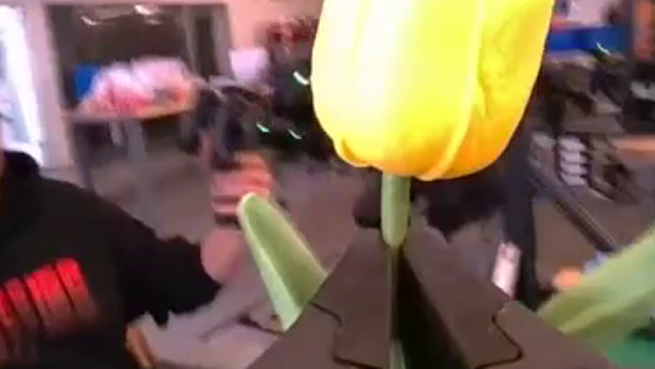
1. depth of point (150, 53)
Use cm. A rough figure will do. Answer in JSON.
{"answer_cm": 476}
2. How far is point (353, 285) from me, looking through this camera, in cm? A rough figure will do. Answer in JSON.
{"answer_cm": 8}
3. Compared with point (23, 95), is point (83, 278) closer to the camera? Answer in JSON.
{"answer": true}
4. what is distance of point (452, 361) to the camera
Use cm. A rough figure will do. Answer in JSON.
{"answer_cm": 6}
